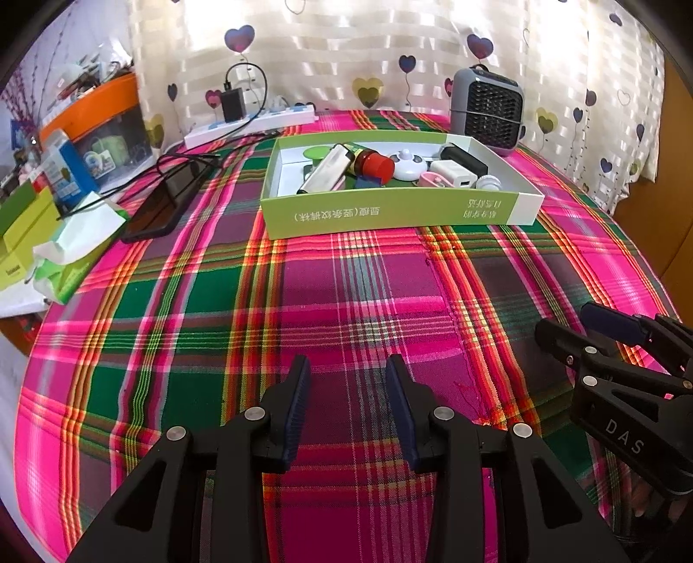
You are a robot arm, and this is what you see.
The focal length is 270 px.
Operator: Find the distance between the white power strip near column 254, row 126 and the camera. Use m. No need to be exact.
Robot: 0.39
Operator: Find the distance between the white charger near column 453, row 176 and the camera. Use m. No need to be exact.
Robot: 0.22
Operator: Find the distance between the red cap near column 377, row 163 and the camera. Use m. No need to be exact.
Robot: 0.21
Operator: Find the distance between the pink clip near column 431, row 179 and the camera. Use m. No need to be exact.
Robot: 0.22
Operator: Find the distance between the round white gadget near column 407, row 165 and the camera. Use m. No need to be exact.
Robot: 0.24
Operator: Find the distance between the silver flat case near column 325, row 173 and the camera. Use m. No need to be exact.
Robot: 0.19
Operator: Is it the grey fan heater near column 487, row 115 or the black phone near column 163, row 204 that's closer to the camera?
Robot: black phone
